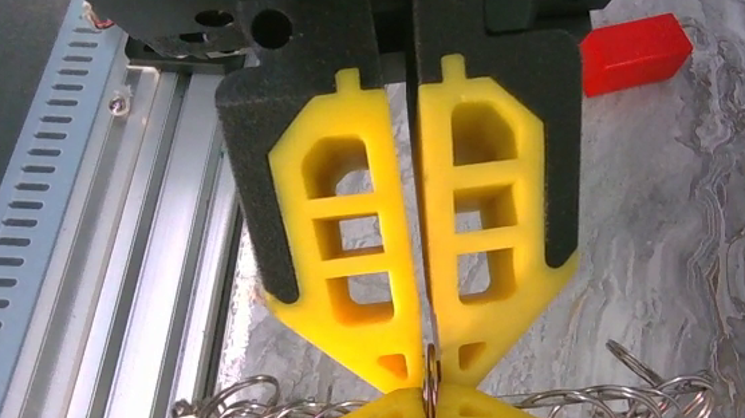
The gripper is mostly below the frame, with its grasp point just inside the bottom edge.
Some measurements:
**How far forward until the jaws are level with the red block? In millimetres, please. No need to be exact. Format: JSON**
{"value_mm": 248}

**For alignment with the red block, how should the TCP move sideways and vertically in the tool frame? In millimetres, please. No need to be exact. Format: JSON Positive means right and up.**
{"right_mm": 125, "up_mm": 31}

